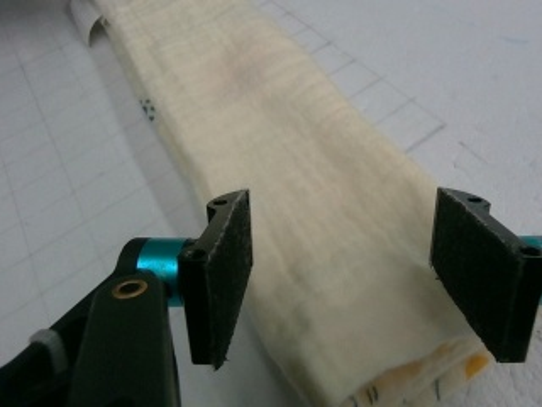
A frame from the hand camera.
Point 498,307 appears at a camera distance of six centimetres.
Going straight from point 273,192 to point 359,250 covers four centimetres.
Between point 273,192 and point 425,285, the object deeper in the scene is point 273,192.
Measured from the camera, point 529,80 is fifteen centimetres away.
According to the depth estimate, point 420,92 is sixteen centimetres from the camera.
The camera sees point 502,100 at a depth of fifteen centimetres.
